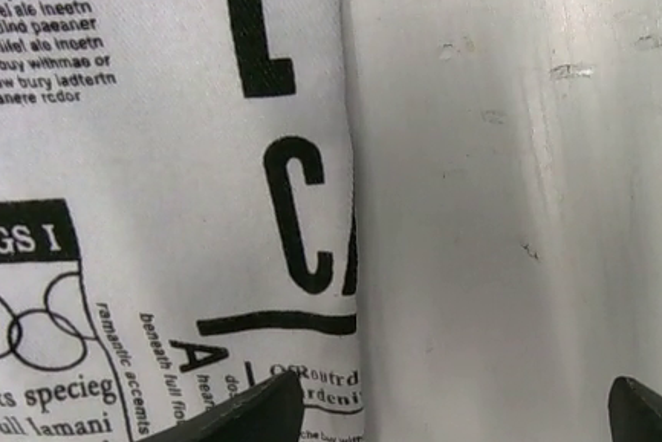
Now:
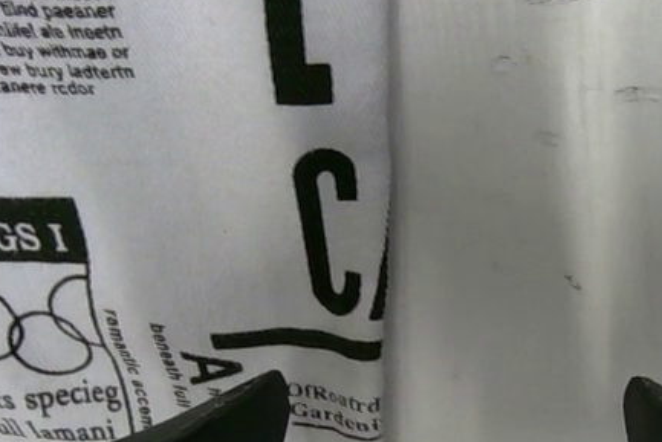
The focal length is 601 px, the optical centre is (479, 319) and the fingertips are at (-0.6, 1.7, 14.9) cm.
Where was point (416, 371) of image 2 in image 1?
[391, 343]
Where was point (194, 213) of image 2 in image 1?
[176, 205]
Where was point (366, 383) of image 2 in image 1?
[344, 357]
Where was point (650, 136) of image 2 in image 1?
[586, 109]
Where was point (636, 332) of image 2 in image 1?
[593, 296]
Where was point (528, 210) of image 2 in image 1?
[482, 185]
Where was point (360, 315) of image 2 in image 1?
[333, 292]
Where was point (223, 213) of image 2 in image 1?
[202, 203]
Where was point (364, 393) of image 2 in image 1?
[343, 368]
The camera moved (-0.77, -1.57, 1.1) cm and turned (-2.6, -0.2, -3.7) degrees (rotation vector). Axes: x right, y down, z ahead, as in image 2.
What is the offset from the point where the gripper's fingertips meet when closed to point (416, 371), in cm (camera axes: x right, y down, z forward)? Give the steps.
Same point in image 1: (391, 343)
Lens distortion: small
With the camera's turn undone = (391, 343) rotated by (2.6, 0.2, 3.7) degrees = (393, 310)
Parallax in y = 310 - 371 = -61 px
Pixels from centre = 310 - 319 = -9 px
Depth = (focal length × move down - pixels from centre × move ahead) / parallax = (601 × (-1.57) - (-9) × 1.1) / (-61) = (-943.57 - (-9.9)) / (-61) = -933.67 / (-61) = 15.3 cm
Right of the camera = (x - centre x) × depth / focal length = (416 - 479) × 15.3 / 601 = -1.6 cm
Down from the camera = (y - centre y) × depth / focal length = (371 - 319) × 15.3 / 601 = 1.3 cm
From the fingertips = (right, down, depth) - fingertips = (-1.6, 1.3, 15.3) - (-0.6, 1.7, 14.9) = (-1.0, -0.4, 0.4) cm
If I closed now, would that point be between the fingertips? yes
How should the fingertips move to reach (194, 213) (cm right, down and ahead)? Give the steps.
Same point in image 1: (176, 205)
Lens distortion: small
With the camera's turn undone = (176, 205) rotated by (2.6, 0.2, 3.7) degrees = (184, 157)
Parallax in y = 157 - 213 = -56 px
Pixels from centre = 157 - 319 = -162 px
Depth = (focal length × move down - pixels from centre × move ahead) / parallax = (601 × (-1.57) - (-162) × 1.1) / (-56) = (-943.57 - (-178.2)) / (-56) = -765.37 / (-56) = 13.7 cm
Right of the camera = (x - centre x) × depth / focal length = (194 - 479) × 13.7 / 601 = -6.5 cm
Down from the camera = (y - centre y) × depth / focal length = (213 - 319) × 13.7 / 601 = -2.4 cm
From the fingertips = (right, down, depth) - fingertips = (-6.5, -2.4, 13.7) - (-0.6, 1.7, 14.9) = (-5.9, -4.1, -1.2) cm
If I closed now, would that point be between the fingertips? no
